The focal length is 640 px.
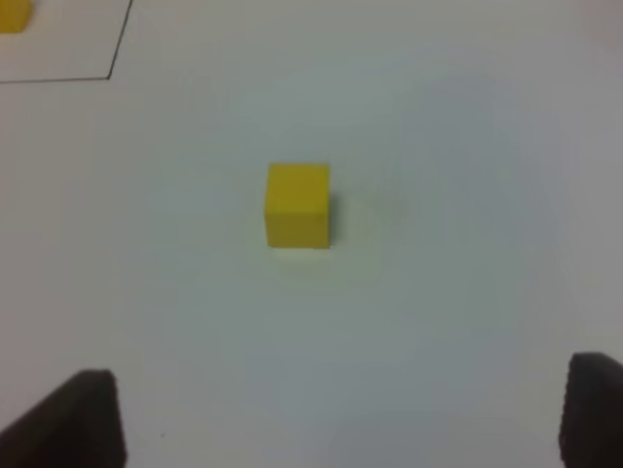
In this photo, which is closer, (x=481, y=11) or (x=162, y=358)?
(x=162, y=358)

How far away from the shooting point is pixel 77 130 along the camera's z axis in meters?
0.48

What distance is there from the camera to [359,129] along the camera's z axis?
0.48 m

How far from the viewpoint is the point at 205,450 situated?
337 mm

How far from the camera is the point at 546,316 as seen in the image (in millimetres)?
382

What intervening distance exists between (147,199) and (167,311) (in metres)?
0.09

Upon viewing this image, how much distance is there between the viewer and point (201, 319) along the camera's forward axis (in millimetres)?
383

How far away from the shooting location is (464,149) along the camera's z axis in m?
0.47

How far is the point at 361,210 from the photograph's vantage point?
43.2cm

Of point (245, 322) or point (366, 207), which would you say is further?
point (366, 207)

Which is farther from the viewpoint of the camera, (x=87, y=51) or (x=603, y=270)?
(x=87, y=51)

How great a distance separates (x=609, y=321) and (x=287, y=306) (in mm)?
189

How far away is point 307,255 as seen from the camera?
41.0 cm

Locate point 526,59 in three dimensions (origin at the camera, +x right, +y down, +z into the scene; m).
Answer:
(0.175, -0.142, 0.527)

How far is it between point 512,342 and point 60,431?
12.46 inches

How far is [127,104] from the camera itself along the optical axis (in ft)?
1.63

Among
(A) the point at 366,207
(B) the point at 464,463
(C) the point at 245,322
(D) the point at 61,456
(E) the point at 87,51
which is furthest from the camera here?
(E) the point at 87,51

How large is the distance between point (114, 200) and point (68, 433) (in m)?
0.36

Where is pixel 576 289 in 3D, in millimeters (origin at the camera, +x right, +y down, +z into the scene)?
(161, 34, 393)

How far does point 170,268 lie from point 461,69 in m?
0.28

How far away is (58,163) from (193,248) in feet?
0.42

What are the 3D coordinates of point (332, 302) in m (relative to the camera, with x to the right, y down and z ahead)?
(0.013, 0.041, 0.389)

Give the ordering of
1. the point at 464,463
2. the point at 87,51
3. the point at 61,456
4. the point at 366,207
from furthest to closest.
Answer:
the point at 87,51
the point at 366,207
the point at 464,463
the point at 61,456
